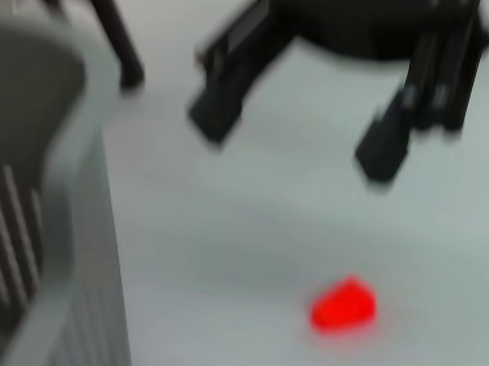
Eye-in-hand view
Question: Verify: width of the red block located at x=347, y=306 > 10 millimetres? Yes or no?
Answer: Yes

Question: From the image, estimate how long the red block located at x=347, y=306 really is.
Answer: 37 millimetres

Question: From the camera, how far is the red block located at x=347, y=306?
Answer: 424 millimetres

